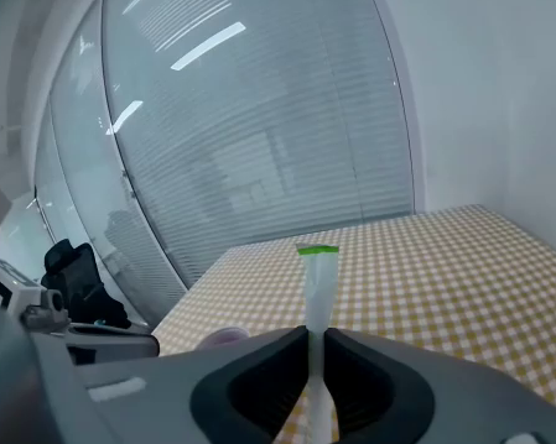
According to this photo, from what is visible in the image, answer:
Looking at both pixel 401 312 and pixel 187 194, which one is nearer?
pixel 401 312

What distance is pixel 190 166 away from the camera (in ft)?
2.039

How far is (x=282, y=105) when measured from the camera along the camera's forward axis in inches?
17.57

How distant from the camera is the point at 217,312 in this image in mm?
327

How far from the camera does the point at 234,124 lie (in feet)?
1.675

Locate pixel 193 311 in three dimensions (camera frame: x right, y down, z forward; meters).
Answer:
(-0.179, 0.178, 0.357)

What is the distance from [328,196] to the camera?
1.626 feet

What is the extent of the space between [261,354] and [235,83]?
1.960 ft

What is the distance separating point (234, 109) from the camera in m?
0.493

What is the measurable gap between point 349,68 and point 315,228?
1.416ft

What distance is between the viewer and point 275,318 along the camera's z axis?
26.7 centimetres

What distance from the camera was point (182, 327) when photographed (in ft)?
1.043

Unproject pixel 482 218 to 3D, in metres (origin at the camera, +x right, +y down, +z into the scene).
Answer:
(0.443, -0.020, 0.262)

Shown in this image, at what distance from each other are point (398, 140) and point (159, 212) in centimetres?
90.5

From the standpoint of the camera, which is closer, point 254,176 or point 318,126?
point 318,126

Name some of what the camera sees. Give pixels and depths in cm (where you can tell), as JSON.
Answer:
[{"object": "cup", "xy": [224, 334], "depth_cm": 17.7}, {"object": "straw", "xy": [316, 292]}]

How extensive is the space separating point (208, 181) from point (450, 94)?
0.710 meters

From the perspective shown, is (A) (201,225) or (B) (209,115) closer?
(B) (209,115)
